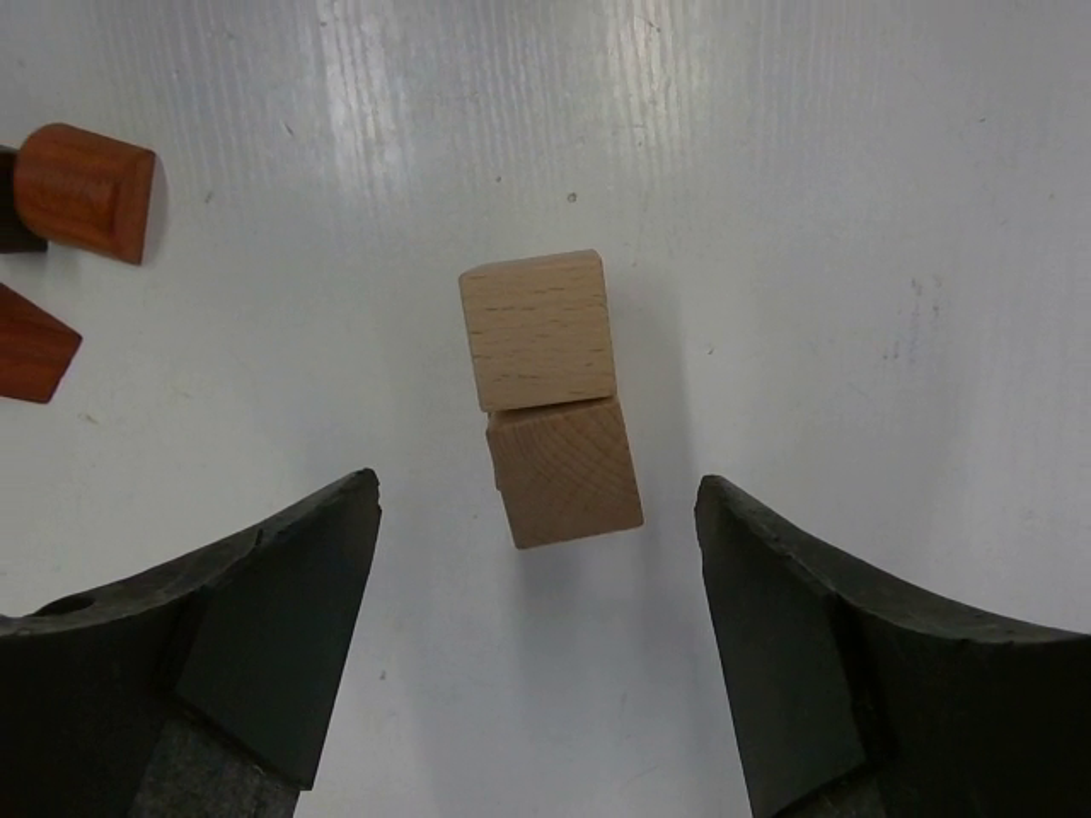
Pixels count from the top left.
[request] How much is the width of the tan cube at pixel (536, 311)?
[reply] 29 mm
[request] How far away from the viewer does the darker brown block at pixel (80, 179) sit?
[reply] 190 mm
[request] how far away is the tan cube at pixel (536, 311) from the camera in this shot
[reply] 138 mm
